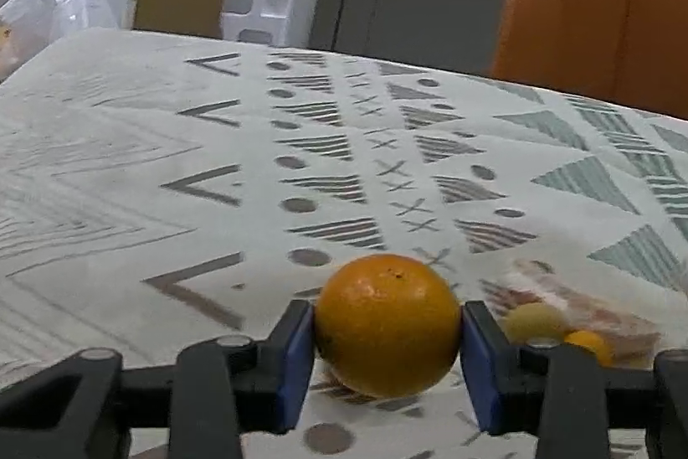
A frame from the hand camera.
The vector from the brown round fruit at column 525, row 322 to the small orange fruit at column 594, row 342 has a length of 3cm.
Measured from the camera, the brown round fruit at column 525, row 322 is 27cm away.
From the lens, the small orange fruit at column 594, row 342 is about 26cm away.
